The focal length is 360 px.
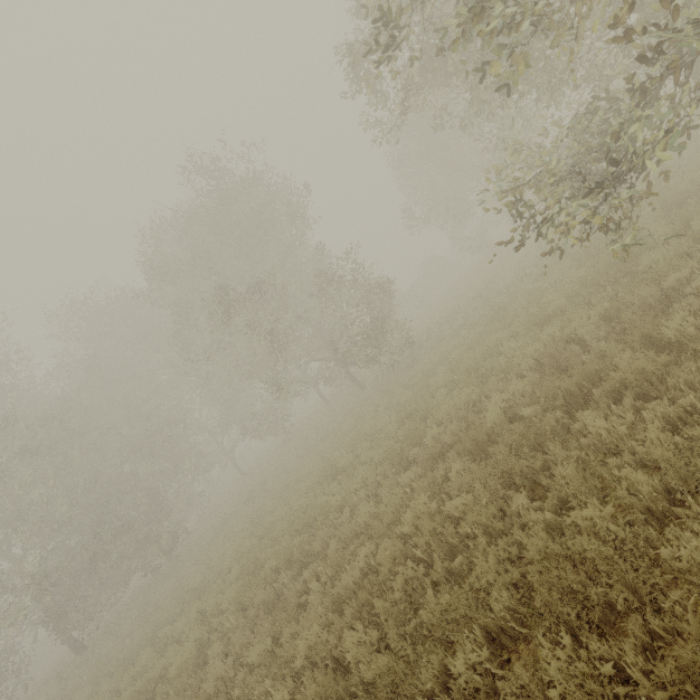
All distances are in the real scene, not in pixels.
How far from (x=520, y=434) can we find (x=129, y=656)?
14701mm

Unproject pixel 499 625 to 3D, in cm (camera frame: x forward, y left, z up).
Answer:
(364, -151, -280)

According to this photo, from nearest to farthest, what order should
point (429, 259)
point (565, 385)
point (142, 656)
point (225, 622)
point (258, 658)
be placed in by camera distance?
point (565, 385) → point (258, 658) → point (225, 622) → point (142, 656) → point (429, 259)

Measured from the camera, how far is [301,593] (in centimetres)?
723

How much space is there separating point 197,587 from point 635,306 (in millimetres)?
14689

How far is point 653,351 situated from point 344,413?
14.4 metres

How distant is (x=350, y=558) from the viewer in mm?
6756

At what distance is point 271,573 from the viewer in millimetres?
9171

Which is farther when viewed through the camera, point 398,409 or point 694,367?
point 398,409

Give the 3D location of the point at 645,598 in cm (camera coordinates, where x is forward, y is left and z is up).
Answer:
(289, -237, -200)

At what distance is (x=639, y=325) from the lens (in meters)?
5.31

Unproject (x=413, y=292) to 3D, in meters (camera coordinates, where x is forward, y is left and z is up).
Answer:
(33.01, -5.80, 5.29)

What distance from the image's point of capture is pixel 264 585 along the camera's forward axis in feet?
27.3

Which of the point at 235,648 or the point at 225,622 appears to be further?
the point at 225,622

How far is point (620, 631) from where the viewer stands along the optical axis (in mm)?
3068

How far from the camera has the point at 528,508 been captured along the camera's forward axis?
15.3 ft

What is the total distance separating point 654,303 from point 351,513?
738 centimetres

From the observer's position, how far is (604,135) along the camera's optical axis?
24.7ft

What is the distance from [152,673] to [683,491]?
11576 millimetres

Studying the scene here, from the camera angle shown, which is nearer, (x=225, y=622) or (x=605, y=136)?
(x=605, y=136)

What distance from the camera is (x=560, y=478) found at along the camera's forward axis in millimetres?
4263

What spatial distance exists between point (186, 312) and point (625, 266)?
1723 centimetres

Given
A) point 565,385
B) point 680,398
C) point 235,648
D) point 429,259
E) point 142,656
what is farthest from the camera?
point 429,259
